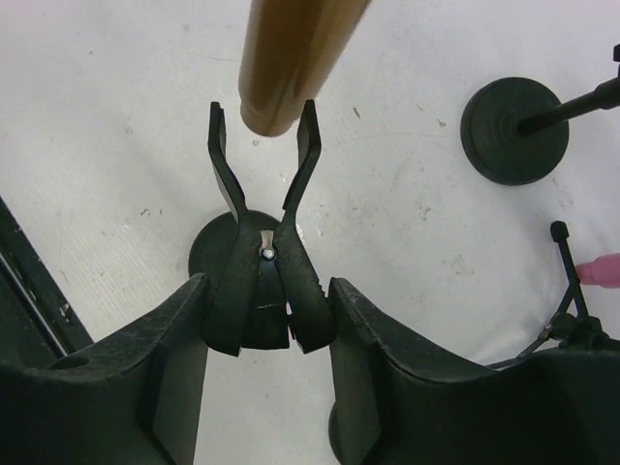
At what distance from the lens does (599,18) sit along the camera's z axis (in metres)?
0.49

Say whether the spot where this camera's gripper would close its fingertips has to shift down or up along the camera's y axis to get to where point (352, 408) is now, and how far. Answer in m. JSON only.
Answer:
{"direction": "down", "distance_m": 0.025}

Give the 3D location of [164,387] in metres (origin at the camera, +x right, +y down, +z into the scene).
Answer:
(-0.029, 0.031, 0.082)

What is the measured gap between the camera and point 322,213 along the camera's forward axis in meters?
0.43

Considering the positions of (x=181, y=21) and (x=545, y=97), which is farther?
(x=545, y=97)

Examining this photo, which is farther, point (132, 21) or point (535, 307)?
point (535, 307)

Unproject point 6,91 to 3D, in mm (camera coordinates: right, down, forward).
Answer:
(-300, -139, 389)

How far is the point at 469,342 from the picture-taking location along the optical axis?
0.46 meters

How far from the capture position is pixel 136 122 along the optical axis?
0.41 meters

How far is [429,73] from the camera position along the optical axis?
45.8cm

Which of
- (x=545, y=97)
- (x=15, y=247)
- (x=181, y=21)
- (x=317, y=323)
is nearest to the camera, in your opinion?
(x=317, y=323)

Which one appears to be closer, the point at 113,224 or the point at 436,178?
the point at 113,224

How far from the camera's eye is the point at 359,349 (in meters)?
0.09

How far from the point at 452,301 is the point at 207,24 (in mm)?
384

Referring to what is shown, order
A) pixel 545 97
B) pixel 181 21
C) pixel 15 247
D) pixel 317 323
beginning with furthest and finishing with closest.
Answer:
1. pixel 545 97
2. pixel 181 21
3. pixel 15 247
4. pixel 317 323

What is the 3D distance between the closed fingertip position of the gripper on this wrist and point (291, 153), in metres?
0.30

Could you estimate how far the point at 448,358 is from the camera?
0.257ft

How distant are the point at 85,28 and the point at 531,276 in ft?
1.74

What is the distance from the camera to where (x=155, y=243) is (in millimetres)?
407

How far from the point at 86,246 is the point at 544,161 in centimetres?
47.7

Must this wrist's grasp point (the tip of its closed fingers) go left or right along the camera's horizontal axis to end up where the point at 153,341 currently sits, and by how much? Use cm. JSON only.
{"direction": "left", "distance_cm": 1.7}

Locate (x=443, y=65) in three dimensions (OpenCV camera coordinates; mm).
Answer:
(142, -179, 461)

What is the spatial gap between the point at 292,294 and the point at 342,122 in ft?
1.13

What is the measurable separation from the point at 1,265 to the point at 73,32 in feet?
0.80

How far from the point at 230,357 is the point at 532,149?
0.38 meters

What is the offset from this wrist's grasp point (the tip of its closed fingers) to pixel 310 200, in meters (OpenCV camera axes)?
(0.014, -0.051, 0.284)

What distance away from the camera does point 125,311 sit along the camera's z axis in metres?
0.40
